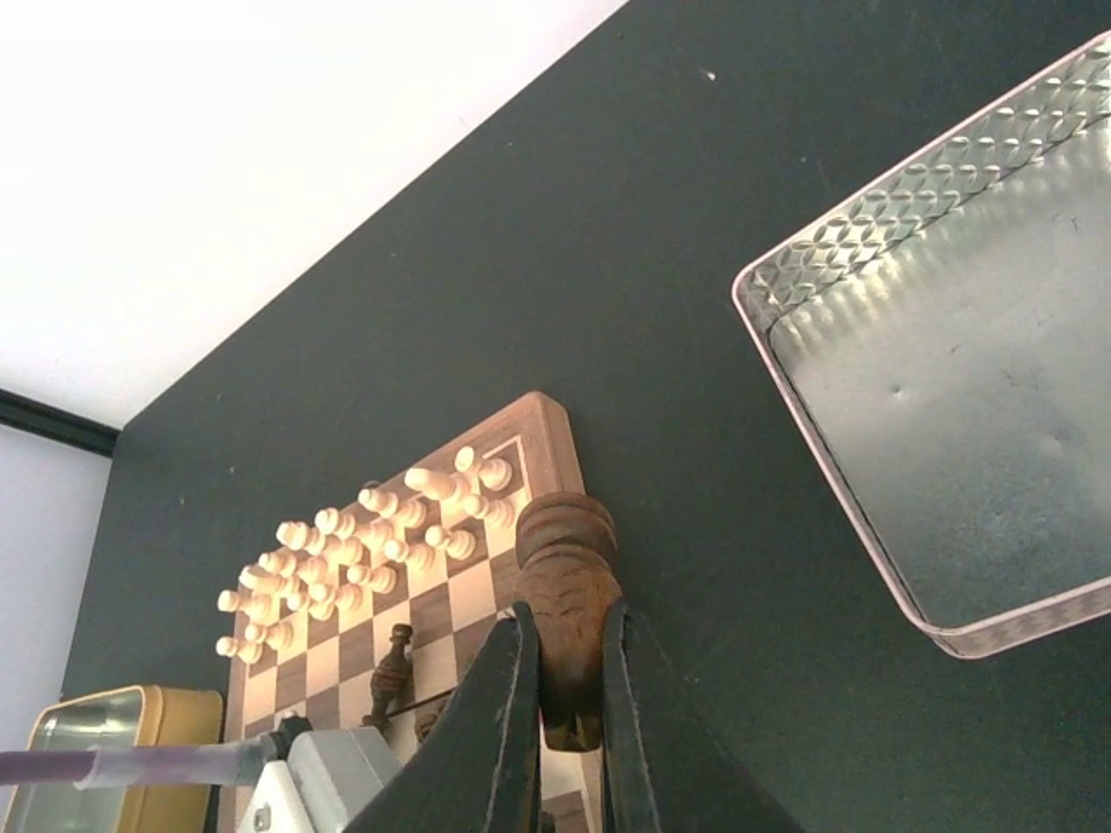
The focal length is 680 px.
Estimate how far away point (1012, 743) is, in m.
0.223
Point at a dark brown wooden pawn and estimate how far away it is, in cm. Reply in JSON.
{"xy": [568, 585], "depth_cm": 9.3}
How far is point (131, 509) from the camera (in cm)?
73.8
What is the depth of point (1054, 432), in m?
0.249
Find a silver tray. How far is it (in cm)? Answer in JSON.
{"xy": [931, 321], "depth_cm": 29.0}
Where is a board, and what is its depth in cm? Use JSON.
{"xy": [318, 677], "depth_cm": 40.6}
